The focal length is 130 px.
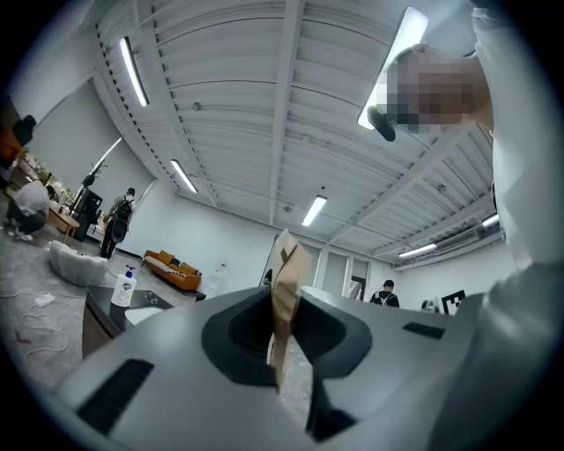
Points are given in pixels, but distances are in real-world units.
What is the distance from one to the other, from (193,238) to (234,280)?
1828 millimetres

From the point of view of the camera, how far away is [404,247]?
9.901 ft

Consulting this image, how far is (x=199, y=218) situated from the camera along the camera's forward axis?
154.49 inches

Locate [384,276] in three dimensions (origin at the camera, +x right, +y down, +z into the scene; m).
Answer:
(3.798, 1.955, 4.048)

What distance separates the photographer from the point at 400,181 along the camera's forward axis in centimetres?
156.4

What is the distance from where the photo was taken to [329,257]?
414.7cm

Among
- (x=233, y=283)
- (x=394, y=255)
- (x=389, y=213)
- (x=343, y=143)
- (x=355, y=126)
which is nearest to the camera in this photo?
(x=355, y=126)

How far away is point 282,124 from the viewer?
4.485ft

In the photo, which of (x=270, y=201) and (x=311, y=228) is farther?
(x=311, y=228)

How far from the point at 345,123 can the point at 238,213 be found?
11.866 feet

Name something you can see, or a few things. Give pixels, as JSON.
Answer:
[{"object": "packet", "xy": [287, 278]}]

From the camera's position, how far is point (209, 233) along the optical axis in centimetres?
379.0

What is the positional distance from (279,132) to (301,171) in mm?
811

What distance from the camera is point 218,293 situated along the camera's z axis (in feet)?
10.415

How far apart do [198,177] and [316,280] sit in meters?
4.250

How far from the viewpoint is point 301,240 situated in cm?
417.1

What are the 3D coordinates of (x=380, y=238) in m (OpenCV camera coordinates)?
(2.731, 0.408, 3.221)
